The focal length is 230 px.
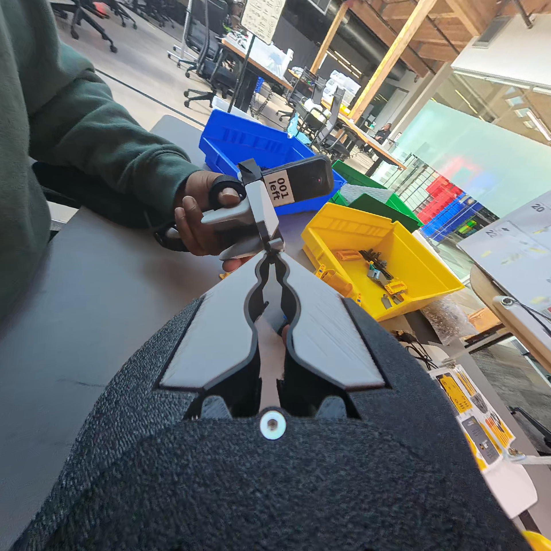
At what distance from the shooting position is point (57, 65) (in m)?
0.236

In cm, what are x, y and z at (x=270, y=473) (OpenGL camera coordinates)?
(-0.1, -3.8, -4.5)

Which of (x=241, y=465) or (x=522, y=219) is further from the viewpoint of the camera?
(x=522, y=219)

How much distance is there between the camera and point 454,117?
4.419 m

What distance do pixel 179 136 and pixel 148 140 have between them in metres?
0.315

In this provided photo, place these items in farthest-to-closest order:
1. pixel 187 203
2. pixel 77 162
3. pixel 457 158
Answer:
pixel 457 158 > pixel 77 162 > pixel 187 203

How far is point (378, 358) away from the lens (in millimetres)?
71

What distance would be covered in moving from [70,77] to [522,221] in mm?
588

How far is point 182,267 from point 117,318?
9.6cm

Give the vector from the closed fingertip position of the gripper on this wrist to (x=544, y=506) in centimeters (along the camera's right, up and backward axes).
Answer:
(37.6, -33.8, -17.1)

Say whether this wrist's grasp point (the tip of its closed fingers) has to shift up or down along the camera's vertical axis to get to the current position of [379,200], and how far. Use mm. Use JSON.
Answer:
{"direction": "up", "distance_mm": 194}

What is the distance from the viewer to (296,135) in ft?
7.306

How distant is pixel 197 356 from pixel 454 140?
6.000 meters

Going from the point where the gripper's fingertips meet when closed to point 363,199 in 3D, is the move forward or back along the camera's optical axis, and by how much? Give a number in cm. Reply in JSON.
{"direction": "forward", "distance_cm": 46.9}

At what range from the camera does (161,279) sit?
0.872ft

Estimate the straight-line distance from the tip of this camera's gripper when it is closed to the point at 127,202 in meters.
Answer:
0.240

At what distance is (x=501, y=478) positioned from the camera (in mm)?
312

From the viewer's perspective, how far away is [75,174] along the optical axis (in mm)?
280

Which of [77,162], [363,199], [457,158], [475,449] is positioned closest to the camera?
[77,162]

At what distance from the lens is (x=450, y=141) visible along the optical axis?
4386 millimetres

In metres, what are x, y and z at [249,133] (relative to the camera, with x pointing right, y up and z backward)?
(-0.060, 0.329, -0.537)

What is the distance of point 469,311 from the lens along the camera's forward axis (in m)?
2.795

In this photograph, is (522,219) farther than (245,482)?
Yes

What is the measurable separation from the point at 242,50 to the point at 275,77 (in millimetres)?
412

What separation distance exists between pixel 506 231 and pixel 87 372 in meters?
0.517

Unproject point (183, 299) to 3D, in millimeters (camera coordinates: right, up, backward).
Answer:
(-105, -28, -262)
